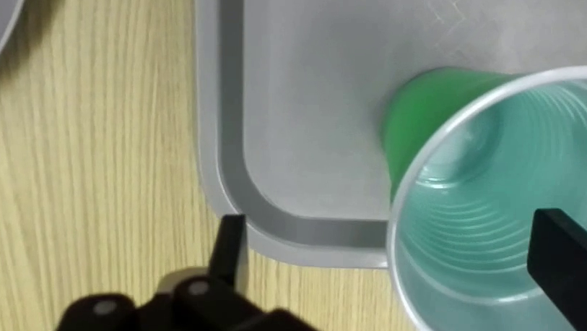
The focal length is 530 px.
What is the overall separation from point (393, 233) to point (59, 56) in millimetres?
188

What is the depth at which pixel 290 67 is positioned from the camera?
24.8 cm

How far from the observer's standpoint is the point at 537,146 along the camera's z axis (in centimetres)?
22.6

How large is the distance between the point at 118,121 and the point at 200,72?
5.5cm

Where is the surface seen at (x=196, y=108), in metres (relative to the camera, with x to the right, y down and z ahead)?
(-0.045, -0.026, 0.241)

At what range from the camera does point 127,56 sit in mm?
249

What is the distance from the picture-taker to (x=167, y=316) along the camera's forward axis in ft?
0.363

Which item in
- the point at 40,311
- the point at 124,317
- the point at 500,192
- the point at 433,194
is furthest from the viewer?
the point at 40,311

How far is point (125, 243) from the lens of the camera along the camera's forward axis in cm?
27.9

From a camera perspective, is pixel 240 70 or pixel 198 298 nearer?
pixel 198 298

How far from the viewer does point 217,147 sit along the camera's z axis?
24.5cm

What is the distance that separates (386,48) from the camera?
24.5cm

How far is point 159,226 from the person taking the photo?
276 mm

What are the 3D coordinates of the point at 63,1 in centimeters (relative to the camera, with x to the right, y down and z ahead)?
(-10.5, -7.5, 24.2)

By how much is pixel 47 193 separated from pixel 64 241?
28 millimetres

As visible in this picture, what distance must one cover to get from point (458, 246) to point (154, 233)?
154 millimetres

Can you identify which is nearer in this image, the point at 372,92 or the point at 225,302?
the point at 225,302

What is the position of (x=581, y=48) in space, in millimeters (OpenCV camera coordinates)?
(133, -54, 245)

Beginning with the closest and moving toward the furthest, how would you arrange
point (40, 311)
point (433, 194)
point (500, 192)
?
1. point (500, 192)
2. point (433, 194)
3. point (40, 311)

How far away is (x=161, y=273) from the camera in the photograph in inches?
11.22

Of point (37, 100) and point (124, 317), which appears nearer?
point (124, 317)

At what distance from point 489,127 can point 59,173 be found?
214 millimetres

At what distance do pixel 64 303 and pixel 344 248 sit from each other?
6.27 inches
